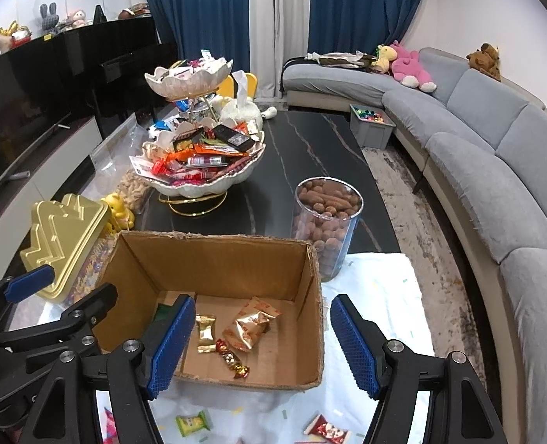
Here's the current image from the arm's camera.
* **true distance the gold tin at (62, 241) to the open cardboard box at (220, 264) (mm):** 264
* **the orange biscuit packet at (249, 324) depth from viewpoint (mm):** 277
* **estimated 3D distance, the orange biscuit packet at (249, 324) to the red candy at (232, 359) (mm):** 60
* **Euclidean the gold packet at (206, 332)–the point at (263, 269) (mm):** 130
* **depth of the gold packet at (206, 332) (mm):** 305
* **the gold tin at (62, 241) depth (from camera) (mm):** 265
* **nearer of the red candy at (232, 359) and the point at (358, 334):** point at (358, 334)
